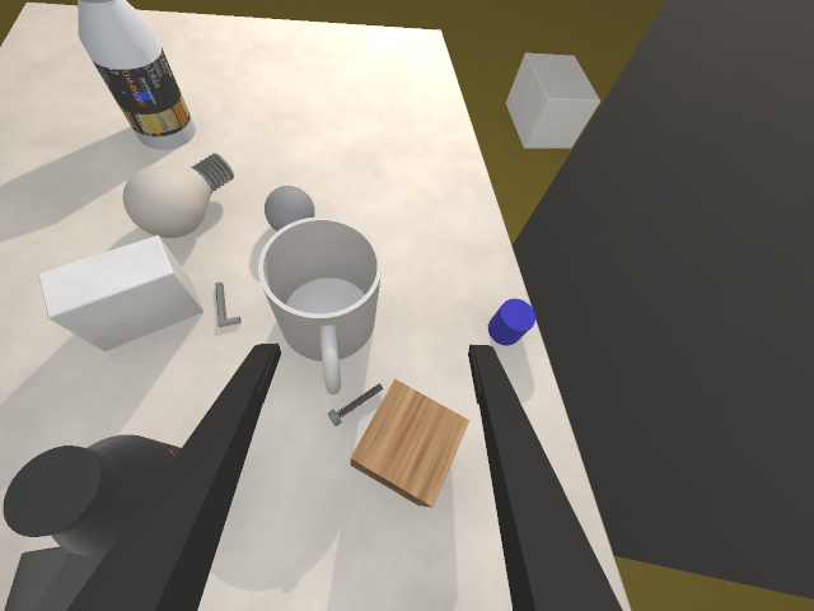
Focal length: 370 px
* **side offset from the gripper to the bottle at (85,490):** left: 10.7 centimetres
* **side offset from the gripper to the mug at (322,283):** left: 6.1 centimetres
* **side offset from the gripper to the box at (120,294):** left: 17.1 centimetres
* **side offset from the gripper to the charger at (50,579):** left: 16.6 centimetres
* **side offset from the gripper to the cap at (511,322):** right: 9.5 centimetres
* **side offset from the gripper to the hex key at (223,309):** left: 13.4 centimetres
